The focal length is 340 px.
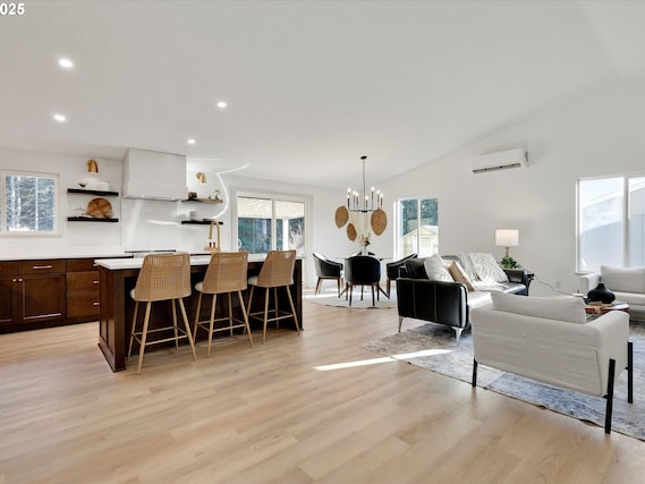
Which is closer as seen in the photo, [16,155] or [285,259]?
[285,259]

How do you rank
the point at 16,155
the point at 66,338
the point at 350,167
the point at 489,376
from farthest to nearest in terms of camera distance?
the point at 350,167 → the point at 16,155 → the point at 66,338 → the point at 489,376

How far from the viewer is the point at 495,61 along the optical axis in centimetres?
403

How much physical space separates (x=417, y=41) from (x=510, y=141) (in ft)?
11.5

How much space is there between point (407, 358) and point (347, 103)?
3281 mm

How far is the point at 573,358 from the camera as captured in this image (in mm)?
2014

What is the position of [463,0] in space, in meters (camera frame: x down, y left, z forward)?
(-2.17, -1.27, 3.04)

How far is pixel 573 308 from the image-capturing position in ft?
6.76

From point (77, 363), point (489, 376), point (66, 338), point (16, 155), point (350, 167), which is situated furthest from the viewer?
point (350, 167)

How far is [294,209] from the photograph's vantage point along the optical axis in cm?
782

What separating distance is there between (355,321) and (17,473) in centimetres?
351

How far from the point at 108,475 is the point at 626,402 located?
3.15 m

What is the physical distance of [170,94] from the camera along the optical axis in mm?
3888

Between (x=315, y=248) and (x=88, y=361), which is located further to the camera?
(x=315, y=248)

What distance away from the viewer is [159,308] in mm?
3628

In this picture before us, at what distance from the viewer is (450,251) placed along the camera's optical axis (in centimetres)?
701

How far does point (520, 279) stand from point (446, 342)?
2.09m

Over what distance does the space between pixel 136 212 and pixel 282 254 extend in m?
3.01

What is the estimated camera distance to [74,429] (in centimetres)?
213

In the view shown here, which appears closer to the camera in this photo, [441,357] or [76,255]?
[441,357]

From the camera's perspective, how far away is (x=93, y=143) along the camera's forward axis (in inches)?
188

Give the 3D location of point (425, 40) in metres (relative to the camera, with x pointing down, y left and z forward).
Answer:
(-2.09, -1.07, 3.52)

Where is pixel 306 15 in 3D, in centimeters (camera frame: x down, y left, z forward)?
(-201, 14, 305)
